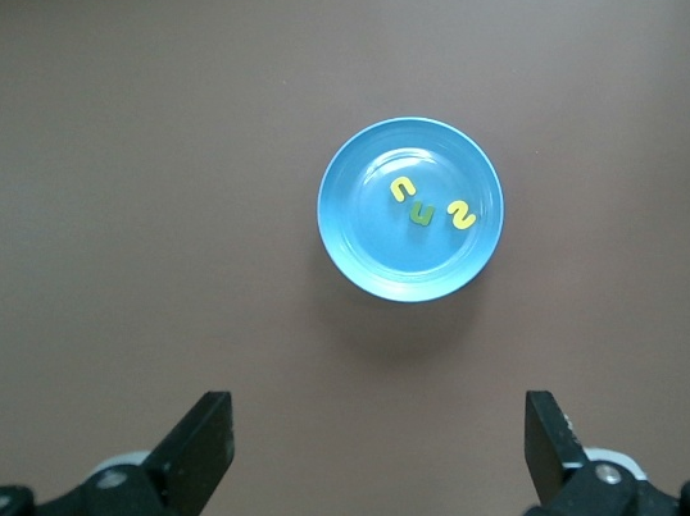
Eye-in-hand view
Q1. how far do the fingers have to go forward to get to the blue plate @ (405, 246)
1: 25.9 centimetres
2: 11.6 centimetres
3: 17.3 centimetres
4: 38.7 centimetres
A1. 4

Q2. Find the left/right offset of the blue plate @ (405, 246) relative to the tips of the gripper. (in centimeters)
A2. Right by 0.3 centimetres

